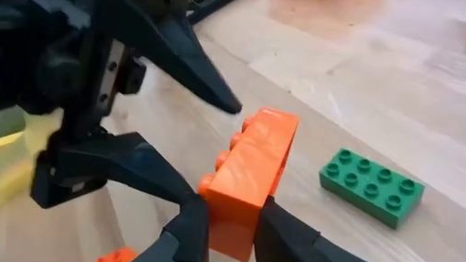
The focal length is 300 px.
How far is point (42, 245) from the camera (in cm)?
32.4
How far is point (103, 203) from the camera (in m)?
0.332
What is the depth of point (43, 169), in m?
0.178
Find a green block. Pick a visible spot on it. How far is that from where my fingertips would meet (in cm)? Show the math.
Where the fingertips would meet: pixel (236, 206), depth: about 10.9 cm
Green block: pixel (384, 193), depth: about 20.6 cm
Forward = object depth - fingertip depth = 20.6 - 10.9 = 9.7 cm
Right of the fingertips: about 11.4 cm
Down from the fingertips: about 0.8 cm
Total distance = sqrt(forward^2 + right^2 + down^2) = sqrt(9.7^2 + 11.4^2 + 0.8^2) = 15.0 cm
